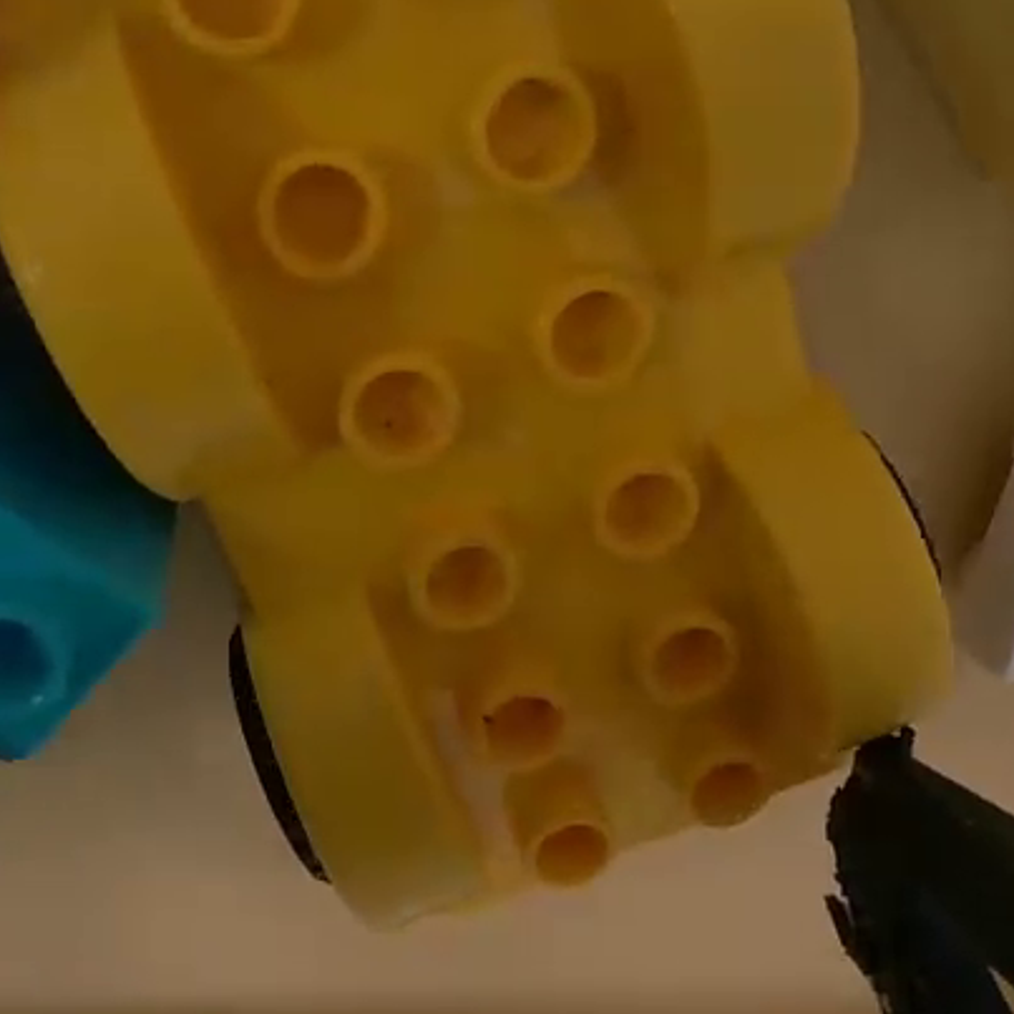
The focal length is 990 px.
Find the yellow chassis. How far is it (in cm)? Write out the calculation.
Pixel: (522, 426)
Opposite edges: (136, 477), (850, 182)
Span in the image = √((850 − 136)² + (477 − 182)²) = 773 px
True span ≈ 5.6 cm
Depth = focal length × true span ÷ span in the image = 990 × 5.6 ÷ 773 = 7.2 cm
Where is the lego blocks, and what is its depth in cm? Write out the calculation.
Pixel: (496, 240)
Opposite edges: (133, 478), (847, 183)
Span in the image = √((847 − 133)² + (478 − 183)²) = 773 px
True span ≈ 5.6 cm
Depth = focal length × true span ÷ span in the image = 990 × 5.6 ÷ 773 = 7.2 cm
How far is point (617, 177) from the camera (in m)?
0.072
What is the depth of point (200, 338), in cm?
6.7
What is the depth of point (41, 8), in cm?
6.5
